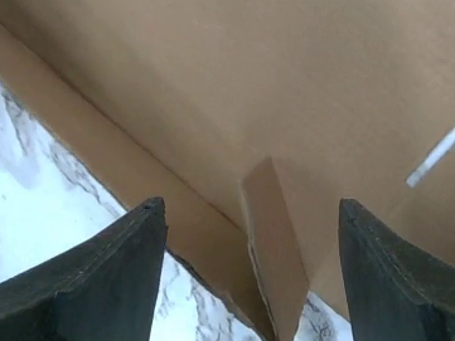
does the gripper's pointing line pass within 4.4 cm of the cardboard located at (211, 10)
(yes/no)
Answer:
yes
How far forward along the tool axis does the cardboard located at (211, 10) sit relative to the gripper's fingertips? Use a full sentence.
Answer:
Measured along the approach axis, the fingertips are short of the cardboard located at (211, 10) by 8.4 cm.
